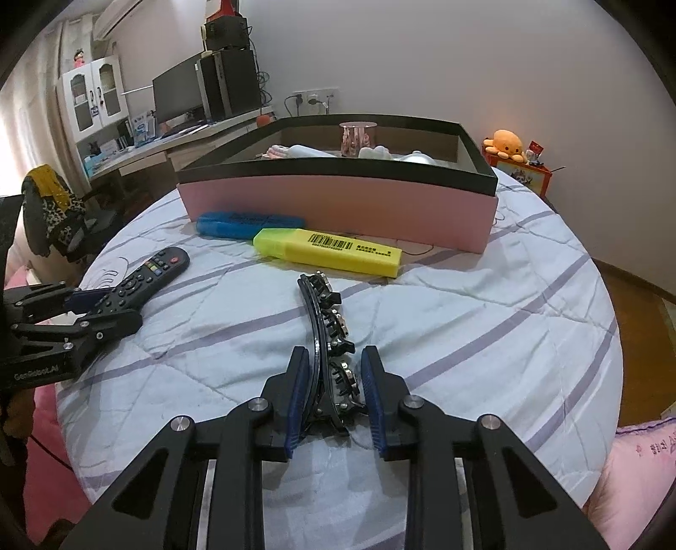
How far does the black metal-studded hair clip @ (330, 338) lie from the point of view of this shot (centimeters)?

approx. 12 cm

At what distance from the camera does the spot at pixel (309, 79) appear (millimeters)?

approx. 1002 mm

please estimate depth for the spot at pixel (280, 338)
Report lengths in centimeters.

approx. 13 cm

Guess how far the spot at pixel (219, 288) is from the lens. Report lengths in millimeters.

approx. 162 mm

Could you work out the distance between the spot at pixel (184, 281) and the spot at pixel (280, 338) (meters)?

approx. 0.10 m

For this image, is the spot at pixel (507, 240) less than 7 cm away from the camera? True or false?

false

